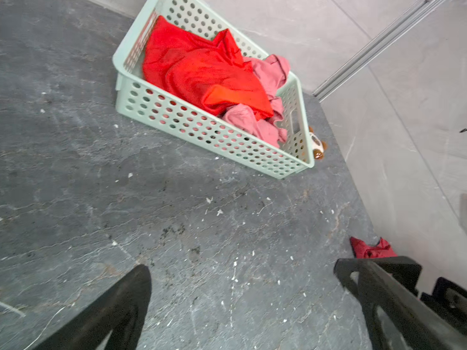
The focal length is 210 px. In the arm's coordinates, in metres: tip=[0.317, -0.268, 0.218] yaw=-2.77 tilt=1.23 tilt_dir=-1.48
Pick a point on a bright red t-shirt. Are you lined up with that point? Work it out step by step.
Bright red t-shirt: at (202, 72)
Spot straight below the gripper: (135, 315)
Gap right in the picture ≈ -0.011 m (measured in the arm's xy plane; from this camera angle, the point appears right of the landing spot)
Gap up in the picture ≈ 0.310 m
Picture right, in the arm's axes = (cos(yaw), sin(yaw)) = (cos(-2.77), sin(-2.77)) = (-0.932, -0.363)
Picture up, in the arm's axes = (-sin(yaw), cos(yaw)) = (0.363, -0.932)
Move = gap right × picture right + gap up × picture up = -0.011 × (-0.932, -0.363) + 0.310 × (0.363, -0.932) = (0.123, -0.285) m
Target = tip + move = (0.317, -0.268) + (0.123, -0.285) = (0.440, -0.553) m
Length of the move = √(0.123² + (-0.285)²) = 0.310 m
Lined up (within 0.02 m)? 0.310 ≥ 0.02, so no
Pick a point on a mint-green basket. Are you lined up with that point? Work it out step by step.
Mint-green basket: at (215, 134)
Spot straight below the gripper: (135, 315)
Gap right in the picture ≈ 0.034 m
Gap up in the picture ≈ 0.214 m
Picture right, in the arm's axes = (cos(yaw), sin(yaw)) = (cos(-2.77), sin(-2.77)) = (-0.932, -0.363)
Picture up, in the arm's axes = (-sin(yaw), cos(yaw)) = (0.363, -0.932)
Move = gap right × picture right + gap up × picture up = 0.034 × (-0.932, -0.363) + 0.214 × (0.363, -0.932) = (0.046, -0.212) m
Target = tip + move = (0.317, -0.268) + (0.046, -0.212) = (0.363, -0.480) m
Length of the move = √(0.046² + (-0.212)²) = 0.217 m
Lined up (within 0.02 m)? 0.217 ≥ 0.02, so no
